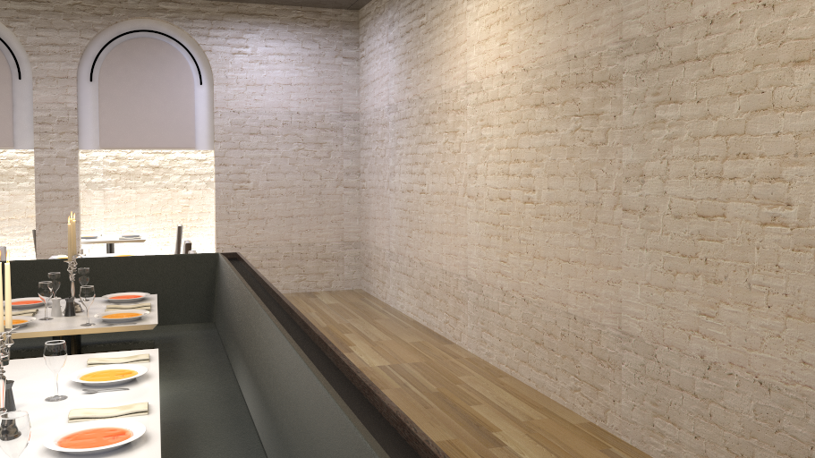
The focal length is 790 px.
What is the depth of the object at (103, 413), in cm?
299.0
